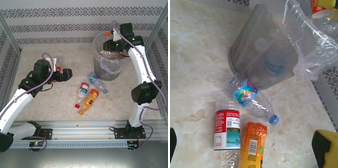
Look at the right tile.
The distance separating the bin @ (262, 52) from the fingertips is 29 centimetres.
